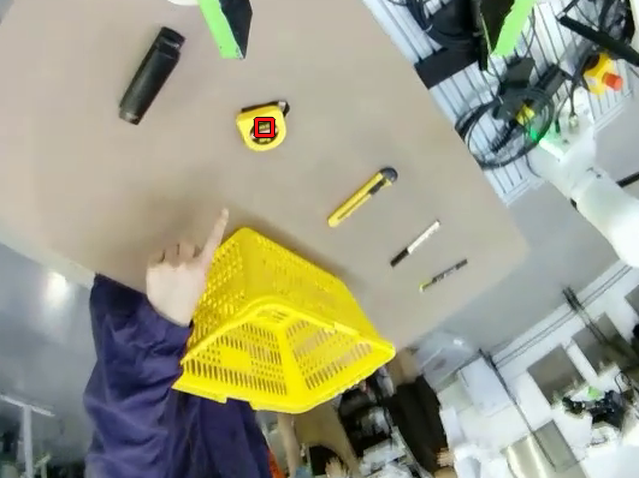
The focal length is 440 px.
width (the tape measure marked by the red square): 6.6 cm.
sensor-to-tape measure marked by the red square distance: 55.9 cm.
